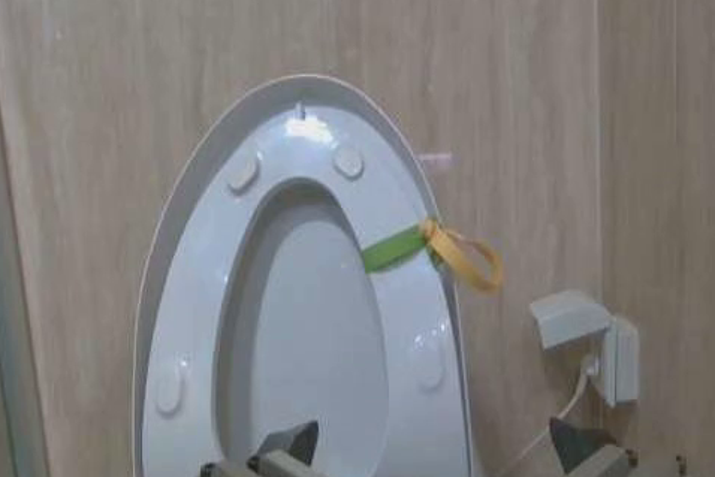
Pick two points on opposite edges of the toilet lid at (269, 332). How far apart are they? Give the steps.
Real span ≈ 37.1 cm
Endpoints: (136, 345), (456, 314)
Apparent span = √((456 − 136)² + (345 − 314)²) = 321 px
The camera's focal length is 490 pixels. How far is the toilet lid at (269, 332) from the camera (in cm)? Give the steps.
Distance from the camera = focal length × real span / apparent span = 490 × 37.1 / 321 = 56.6 cm
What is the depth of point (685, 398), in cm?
64.3
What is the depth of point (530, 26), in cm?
85.7
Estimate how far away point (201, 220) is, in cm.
58.9
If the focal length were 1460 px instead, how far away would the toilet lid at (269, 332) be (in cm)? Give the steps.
Distance from the camera = focal length × real span / apparent span = 1460 × 37.1 / 321 = 168.7 cm
